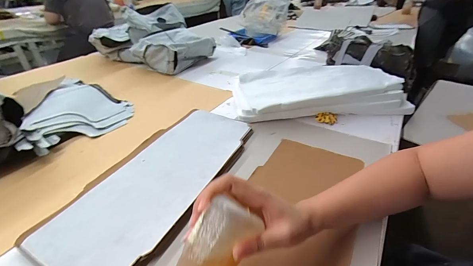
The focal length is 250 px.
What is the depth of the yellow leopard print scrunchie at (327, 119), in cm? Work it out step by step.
Endpoints: (315, 116), (337, 120)
Real size ≈ 5.7 cm
Size in the image = √((337 - 315)² + (120 - 116)²) = 22 px
Depth = focal length · real size / size in the image = 250 · 5.7 / 22 = 64.8 cm
